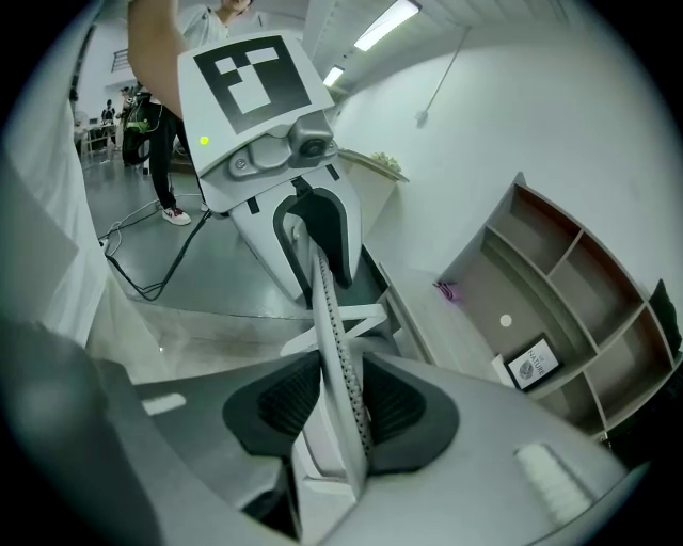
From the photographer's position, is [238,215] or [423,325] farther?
[423,325]

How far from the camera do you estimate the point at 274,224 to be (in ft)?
0.338

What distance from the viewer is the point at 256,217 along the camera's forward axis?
9.7cm

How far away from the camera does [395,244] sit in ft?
3.652

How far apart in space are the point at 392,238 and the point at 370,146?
1244 millimetres

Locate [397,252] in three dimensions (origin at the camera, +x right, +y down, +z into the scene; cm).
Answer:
(39.1, -15.4, 108.9)

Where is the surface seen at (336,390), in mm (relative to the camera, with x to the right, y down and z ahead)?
(-3, 64, 77)

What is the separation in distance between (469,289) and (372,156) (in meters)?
0.901

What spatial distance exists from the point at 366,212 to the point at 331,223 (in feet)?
2.812

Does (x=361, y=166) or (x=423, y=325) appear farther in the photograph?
(x=361, y=166)

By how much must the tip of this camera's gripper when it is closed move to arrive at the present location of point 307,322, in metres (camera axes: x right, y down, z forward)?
(-0.169, 0.200, 0.706)

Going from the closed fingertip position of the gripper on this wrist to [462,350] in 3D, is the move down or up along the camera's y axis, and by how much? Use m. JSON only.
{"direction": "down", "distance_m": 0.189}

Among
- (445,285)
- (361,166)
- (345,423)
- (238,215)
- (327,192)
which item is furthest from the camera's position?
(361,166)

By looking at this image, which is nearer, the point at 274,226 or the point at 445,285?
the point at 274,226

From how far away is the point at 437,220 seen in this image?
2.697 ft

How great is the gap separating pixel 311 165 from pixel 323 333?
123 mm

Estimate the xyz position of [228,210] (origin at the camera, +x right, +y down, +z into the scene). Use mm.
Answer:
(-73, -41, 88)

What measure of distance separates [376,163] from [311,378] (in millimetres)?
882

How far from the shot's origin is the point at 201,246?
820mm

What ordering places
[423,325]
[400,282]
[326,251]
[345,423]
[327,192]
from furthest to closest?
[400,282] → [423,325] → [326,251] → [327,192] → [345,423]

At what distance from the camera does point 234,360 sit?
0.712m

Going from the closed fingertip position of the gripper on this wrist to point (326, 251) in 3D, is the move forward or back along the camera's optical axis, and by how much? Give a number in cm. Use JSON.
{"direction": "forward", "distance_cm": 5.3}

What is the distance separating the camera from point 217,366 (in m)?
0.652

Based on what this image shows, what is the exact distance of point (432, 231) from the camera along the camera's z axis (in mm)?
846

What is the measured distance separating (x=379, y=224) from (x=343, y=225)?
1.257 meters

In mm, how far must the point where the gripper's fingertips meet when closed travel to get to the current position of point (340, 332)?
14

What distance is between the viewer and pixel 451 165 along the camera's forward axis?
72.1 cm
